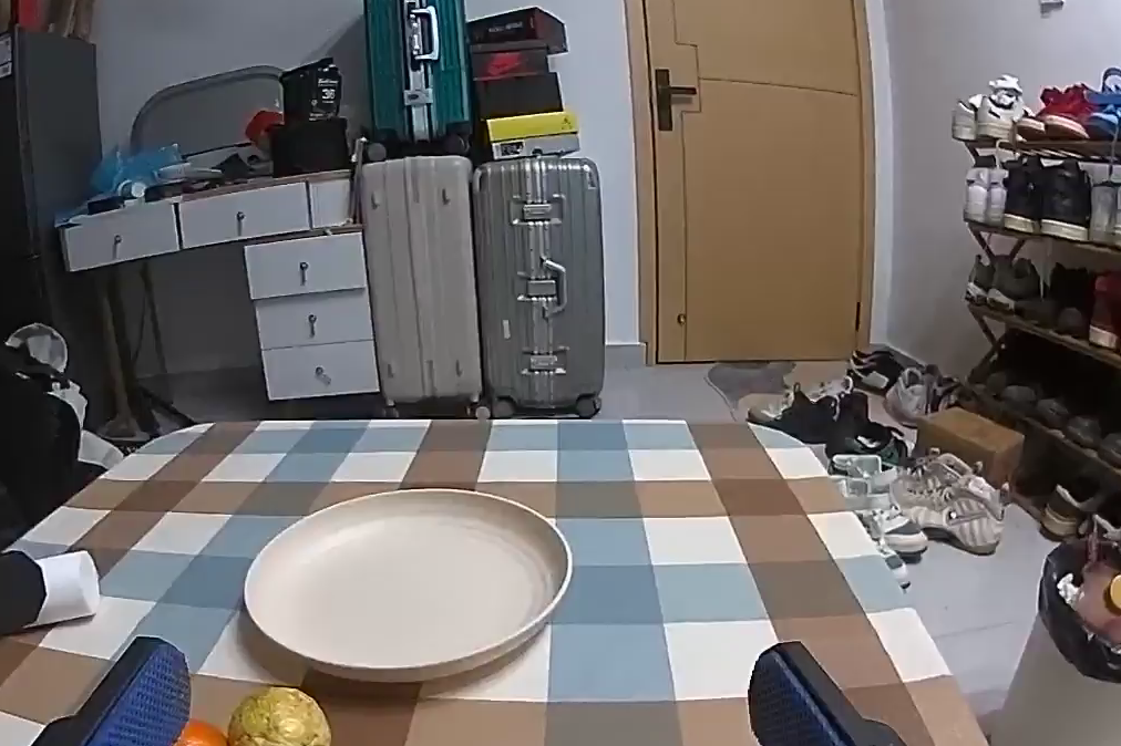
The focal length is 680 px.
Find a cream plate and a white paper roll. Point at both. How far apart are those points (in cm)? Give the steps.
Cream plate: at (397, 582), depth ≈ 44.5 cm
White paper roll: at (71, 577), depth ≈ 40.7 cm
Gap across the image ≈ 22.6 cm
Depth gap = 44.5 − 40.7 = 3.8 cm
Straight-line distance = √(gap across the image² + depth gap²) = √(22.6² + 3.8²) = 22.9 cm
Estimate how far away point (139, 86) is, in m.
2.332
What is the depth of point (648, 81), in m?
2.323
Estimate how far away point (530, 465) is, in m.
0.618
